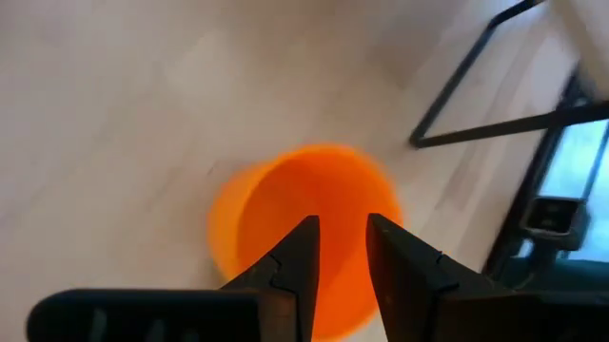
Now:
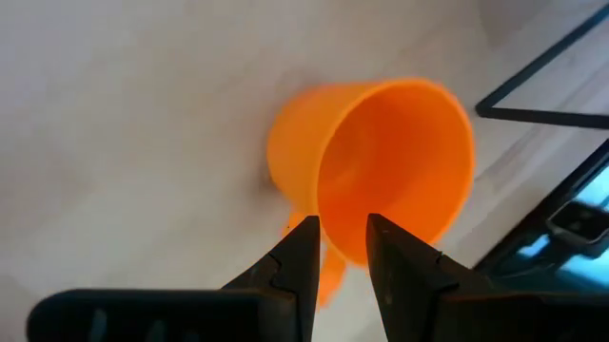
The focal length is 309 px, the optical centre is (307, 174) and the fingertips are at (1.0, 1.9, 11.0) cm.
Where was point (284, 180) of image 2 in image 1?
[226, 258]
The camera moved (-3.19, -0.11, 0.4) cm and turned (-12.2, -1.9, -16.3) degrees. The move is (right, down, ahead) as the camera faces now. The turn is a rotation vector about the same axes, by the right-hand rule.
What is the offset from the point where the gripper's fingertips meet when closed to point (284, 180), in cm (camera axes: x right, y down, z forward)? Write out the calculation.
In image 1: (226, 258)
Lens distortion: small
Corrected for the turn = (226, 258) rotated by (12.2, 1.9, 16.3) degrees = (228, 167)
Disparity in x = 228 - 284 = -56 px
Pixels from centre = 228 - 307 = -79 px
Depth = (focal length * move right - pixels from centre * move ahead) / disparity = (309 * (-3.19) - (-79) * 0.4) / (-56) = (-985.71 - (-31.6)) / (-56) = -954.11 / (-56) = 17.0 cm
Right of the camera = (x - centre x) * depth / focal length = (284 - 307) * 17.0 / 309 = -1.3 cm
Down from the camera = (y - centre y) * depth / focal length = (180 - 174) * 17.0 / 309 = 0.3 cm
From the fingertips = (right, down, depth) - fingertips = (-1.3, 0.3, 17.0) - (1.0, 1.9, 11.0) = (-2.3, -1.6, 6.0) cm
Between the fingers? no
